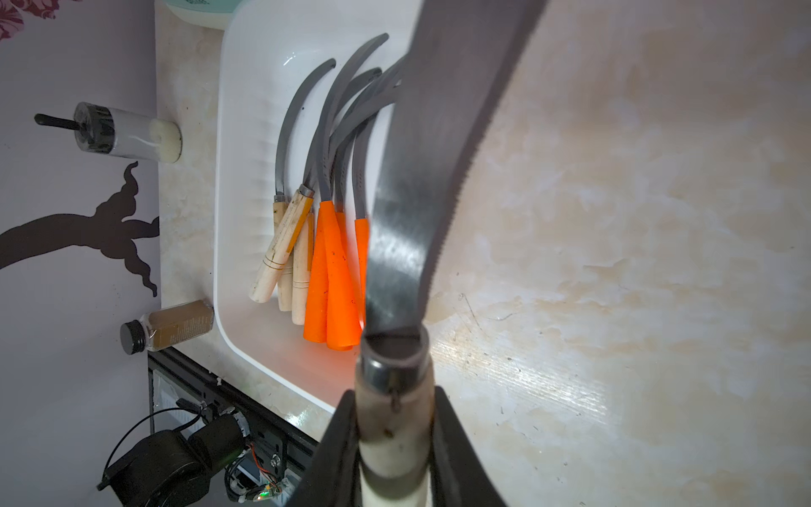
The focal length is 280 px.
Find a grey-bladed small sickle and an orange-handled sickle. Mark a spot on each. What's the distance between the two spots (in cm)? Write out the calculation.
Grey-bladed small sickle: pixel (327, 66), depth ≈ 31.6 cm
Orange-handled sickle: pixel (319, 282), depth ≈ 33.3 cm
Difference across the image ≈ 22.6 cm
Depth difference = 33.3 - 31.6 = 1.7 cm
Distance = sqrt(difference across the image^2 + depth difference^2) = sqrt(22.6^2 + 1.7^2) = 22.7 cm
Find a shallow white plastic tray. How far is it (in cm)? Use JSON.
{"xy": [283, 37], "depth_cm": 29.9}
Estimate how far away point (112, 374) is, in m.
0.560
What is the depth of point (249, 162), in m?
0.343
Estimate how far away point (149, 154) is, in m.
0.445
